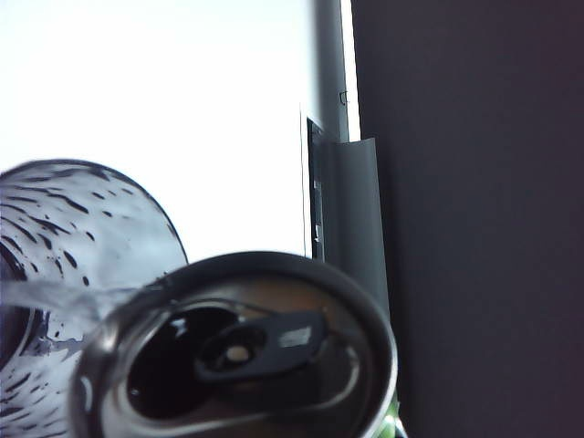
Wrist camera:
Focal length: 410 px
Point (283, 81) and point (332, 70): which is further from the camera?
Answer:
Point (332, 70).
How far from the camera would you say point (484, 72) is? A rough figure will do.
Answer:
Around 0.51 m.
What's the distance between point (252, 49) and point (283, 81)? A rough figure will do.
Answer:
Around 0.06 m.
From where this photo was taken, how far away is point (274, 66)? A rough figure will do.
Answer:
Around 0.44 m.
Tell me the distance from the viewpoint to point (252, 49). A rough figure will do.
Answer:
Around 0.40 m.
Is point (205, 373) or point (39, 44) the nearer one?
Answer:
Point (205, 373).
